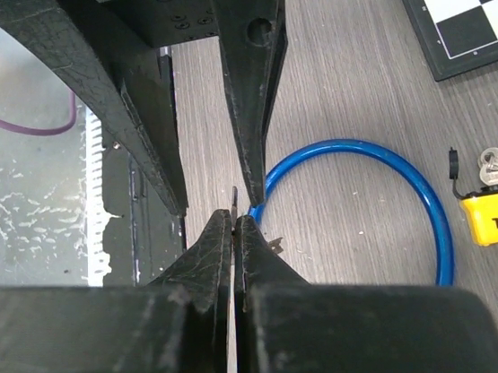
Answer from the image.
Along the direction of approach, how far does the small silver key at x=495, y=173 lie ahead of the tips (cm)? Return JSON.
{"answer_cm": 10.1}
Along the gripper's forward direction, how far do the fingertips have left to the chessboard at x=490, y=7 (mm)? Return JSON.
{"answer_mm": 219}
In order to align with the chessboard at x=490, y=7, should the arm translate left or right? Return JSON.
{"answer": "right"}
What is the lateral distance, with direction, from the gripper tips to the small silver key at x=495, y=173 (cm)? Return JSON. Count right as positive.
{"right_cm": 18.9}
